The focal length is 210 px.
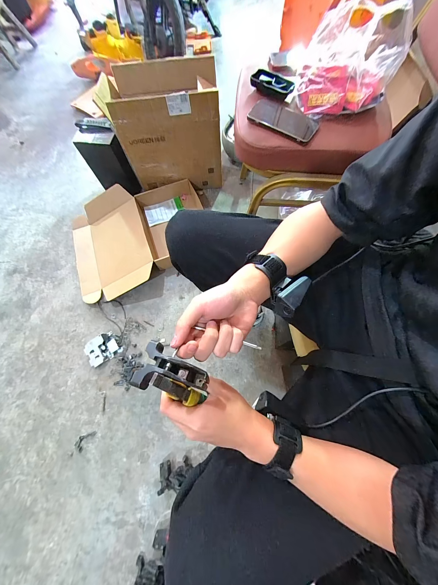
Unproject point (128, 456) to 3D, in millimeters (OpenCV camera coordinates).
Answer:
(-296, 534, 698)

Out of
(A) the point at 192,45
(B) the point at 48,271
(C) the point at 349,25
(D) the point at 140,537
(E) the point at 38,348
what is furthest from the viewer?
(A) the point at 192,45

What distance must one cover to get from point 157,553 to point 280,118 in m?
1.20

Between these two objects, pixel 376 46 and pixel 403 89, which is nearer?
pixel 376 46

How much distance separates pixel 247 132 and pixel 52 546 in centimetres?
126.4

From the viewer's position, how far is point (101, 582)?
23.37 inches

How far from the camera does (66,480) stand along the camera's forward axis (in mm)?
675

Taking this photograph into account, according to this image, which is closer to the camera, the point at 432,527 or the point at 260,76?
the point at 432,527

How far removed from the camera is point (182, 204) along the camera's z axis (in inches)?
41.94

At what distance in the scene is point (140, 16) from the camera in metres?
1.44

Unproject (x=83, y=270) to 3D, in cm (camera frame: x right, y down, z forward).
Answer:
(-58.9, -9.4, 92.8)

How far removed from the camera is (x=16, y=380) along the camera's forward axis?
78.2 cm

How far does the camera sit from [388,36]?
19.41 inches

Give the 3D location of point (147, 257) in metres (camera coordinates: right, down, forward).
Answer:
(-0.289, -0.140, 0.865)

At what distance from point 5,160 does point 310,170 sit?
5.218ft

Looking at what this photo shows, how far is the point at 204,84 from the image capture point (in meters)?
0.74

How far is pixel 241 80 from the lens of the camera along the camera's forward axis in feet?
1.95

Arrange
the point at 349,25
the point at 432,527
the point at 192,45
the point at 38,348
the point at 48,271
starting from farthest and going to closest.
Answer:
the point at 192,45 > the point at 48,271 > the point at 38,348 > the point at 349,25 > the point at 432,527

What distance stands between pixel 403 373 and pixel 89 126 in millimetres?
1179

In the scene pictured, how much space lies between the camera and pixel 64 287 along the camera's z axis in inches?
35.53

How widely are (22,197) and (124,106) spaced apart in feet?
2.60

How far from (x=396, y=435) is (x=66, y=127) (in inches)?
72.83
